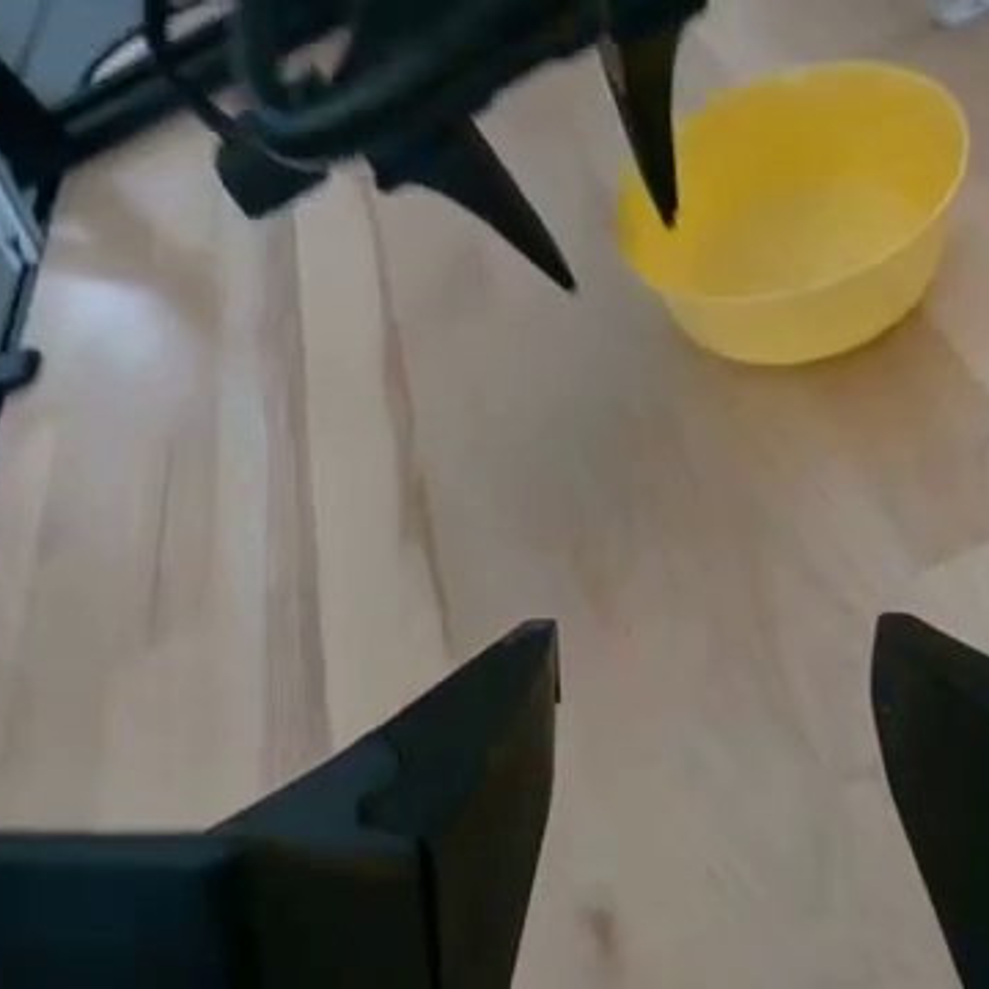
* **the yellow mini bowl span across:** 0.116 m
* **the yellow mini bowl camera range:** 0.338 m
